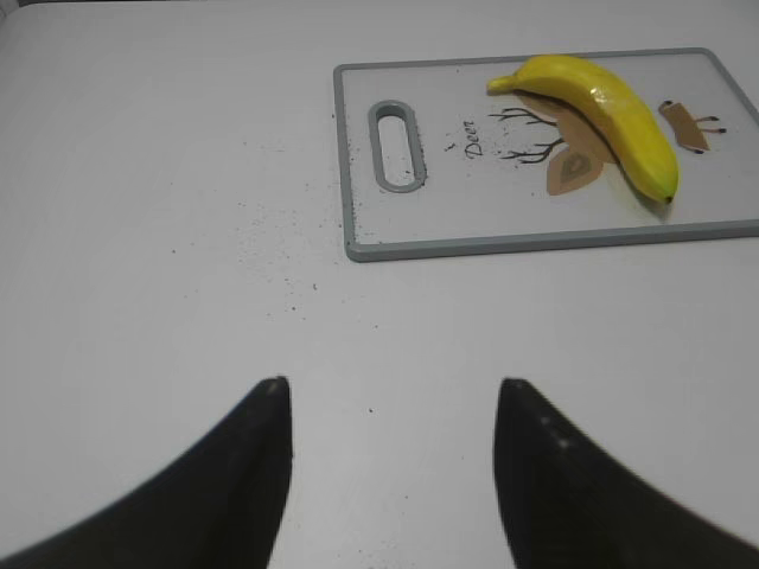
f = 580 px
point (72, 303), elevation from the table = 0.0 cm
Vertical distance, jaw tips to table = 21.4 cm
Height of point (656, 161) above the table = 3.1 cm
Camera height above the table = 33.0 cm
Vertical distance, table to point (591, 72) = 3.6 cm
